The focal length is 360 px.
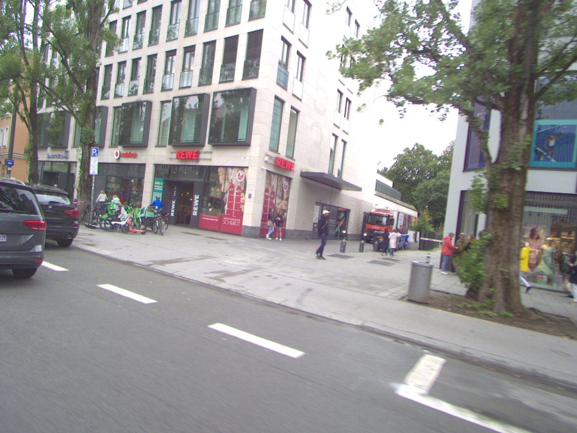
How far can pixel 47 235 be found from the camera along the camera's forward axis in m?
5.60

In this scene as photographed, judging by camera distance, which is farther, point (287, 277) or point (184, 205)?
point (184, 205)

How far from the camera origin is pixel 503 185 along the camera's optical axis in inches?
306

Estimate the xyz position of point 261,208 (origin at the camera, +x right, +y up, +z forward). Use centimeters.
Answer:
(-160, 47, 2092)

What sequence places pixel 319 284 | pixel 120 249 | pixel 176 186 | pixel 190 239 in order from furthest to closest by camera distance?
pixel 176 186 → pixel 190 239 → pixel 120 249 → pixel 319 284

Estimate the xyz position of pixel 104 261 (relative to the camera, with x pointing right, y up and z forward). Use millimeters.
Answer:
(-4673, -1094, 9021)

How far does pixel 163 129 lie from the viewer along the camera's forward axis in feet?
85.7

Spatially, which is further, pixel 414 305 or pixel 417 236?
pixel 417 236

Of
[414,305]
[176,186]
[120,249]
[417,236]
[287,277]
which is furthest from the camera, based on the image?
[417,236]

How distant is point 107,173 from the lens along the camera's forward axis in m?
28.9

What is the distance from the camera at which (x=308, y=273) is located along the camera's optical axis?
10331mm

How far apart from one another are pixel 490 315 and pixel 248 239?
44.5 ft

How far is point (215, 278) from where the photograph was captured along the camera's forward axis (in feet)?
26.6

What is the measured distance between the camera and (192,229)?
21.8 metres

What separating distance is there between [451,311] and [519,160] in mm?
3432

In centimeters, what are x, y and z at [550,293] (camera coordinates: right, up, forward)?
(891, -253, 1201)

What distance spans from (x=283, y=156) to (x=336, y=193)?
8873 millimetres

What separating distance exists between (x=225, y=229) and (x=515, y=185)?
651 inches

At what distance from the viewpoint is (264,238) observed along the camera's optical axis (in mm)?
21241

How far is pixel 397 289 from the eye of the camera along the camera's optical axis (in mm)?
9275

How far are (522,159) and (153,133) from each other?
2371 cm

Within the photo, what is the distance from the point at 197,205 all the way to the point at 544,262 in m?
18.2

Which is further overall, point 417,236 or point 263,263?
point 417,236
